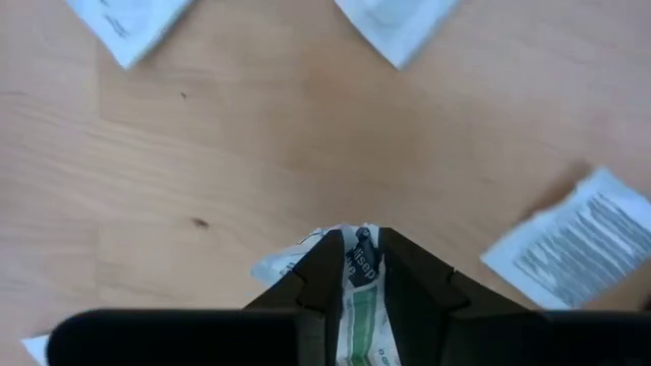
in-hand camera vertical offset from the tool axis to the small white packet at column 397, row 23 (meters): up by 0.07
the white printed paper packet at column 571, row 252 left/right from fingers (meters): right by 0.09
side offset from the fingertips to the small white packet at column 397, row 23 (meters): right by 0.01
Vertical direction from the gripper's centerline to the white printed paper packet at column 571, row 252 in wrist view: down
